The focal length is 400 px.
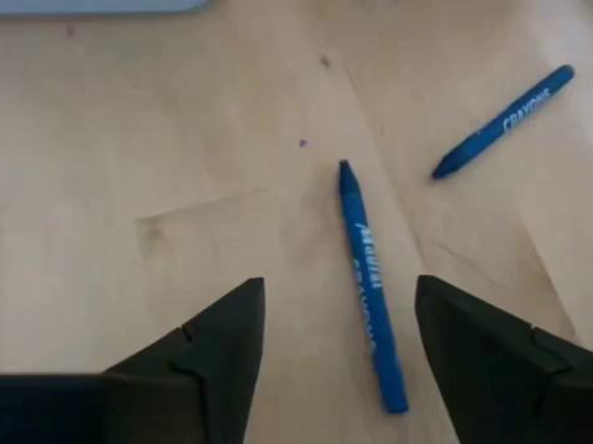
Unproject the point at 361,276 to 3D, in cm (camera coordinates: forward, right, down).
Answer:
(14.0, 2.3, 1.9)

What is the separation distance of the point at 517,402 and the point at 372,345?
0.238 feet

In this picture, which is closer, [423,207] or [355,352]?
[355,352]

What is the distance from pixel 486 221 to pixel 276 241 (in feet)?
0.277

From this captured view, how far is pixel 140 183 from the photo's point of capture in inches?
5.74

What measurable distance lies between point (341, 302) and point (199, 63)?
4.42 inches

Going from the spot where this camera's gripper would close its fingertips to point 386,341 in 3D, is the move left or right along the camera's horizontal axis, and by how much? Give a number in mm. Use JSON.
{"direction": "right", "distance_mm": 18}

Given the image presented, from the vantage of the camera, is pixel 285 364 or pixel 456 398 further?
pixel 285 364

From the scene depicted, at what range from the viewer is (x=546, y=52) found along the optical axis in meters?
0.192

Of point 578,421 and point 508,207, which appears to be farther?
point 508,207

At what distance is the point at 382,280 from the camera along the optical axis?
0.476ft

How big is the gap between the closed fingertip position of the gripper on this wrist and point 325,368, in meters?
0.038

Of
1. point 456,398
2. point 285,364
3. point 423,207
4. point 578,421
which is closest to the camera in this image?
point 578,421

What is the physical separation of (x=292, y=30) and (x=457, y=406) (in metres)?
0.160

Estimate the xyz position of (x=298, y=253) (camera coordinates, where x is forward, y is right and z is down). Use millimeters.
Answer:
(144, 1, 11)

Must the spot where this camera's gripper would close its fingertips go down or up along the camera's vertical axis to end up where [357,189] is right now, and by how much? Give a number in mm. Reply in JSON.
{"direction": "up", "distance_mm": 31}

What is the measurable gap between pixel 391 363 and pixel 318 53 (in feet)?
0.427

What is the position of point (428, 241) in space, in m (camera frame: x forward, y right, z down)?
(0.152, 0.050, 0.007)

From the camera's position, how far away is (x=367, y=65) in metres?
0.176

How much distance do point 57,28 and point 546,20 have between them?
228 mm

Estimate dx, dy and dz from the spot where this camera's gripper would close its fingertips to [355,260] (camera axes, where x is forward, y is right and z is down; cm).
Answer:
(3.4, 0.9, -0.5)

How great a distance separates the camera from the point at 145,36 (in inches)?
6.56

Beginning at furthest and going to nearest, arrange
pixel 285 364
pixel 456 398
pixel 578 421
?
pixel 285 364
pixel 456 398
pixel 578 421

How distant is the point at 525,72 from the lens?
0.187 metres

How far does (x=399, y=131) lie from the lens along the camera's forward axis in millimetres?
167

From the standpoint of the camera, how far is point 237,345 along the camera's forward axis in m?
0.077

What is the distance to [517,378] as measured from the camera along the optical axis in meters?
0.063
